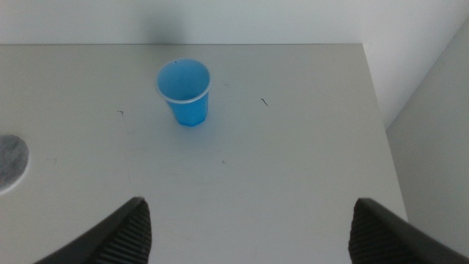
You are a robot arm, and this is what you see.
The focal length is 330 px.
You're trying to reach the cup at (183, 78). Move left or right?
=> Looks like left.
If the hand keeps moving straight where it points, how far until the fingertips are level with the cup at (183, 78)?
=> Approx. 35.1 centimeters.
